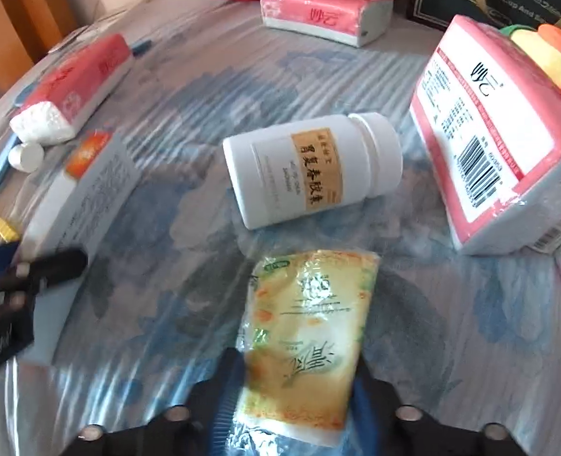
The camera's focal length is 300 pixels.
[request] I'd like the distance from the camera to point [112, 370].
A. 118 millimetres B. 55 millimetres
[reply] A. 118 millimetres
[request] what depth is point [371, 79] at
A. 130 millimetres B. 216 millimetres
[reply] B. 216 millimetres
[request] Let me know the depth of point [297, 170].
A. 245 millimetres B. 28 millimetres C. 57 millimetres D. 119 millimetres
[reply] D. 119 millimetres
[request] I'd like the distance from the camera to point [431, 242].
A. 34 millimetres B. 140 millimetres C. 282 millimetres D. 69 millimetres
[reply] B. 140 millimetres
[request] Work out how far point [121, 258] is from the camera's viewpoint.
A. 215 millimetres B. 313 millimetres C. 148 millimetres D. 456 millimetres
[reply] C. 148 millimetres
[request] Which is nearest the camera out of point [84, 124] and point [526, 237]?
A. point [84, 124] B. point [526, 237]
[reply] B. point [526, 237]
